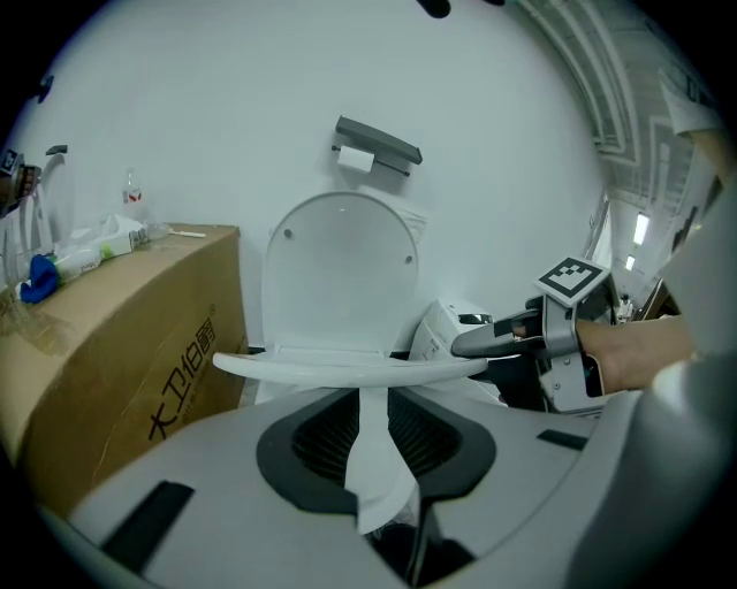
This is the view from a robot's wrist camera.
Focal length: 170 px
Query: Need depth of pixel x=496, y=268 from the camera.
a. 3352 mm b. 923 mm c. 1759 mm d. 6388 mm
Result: b
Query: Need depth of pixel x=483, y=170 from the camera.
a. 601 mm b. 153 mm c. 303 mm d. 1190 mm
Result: a
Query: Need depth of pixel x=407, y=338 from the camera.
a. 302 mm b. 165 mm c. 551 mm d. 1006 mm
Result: d
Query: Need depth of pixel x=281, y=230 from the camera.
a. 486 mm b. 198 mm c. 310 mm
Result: c
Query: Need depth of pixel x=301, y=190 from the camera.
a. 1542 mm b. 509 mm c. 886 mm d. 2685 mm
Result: b
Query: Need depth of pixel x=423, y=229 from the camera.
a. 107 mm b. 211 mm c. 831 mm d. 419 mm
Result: d
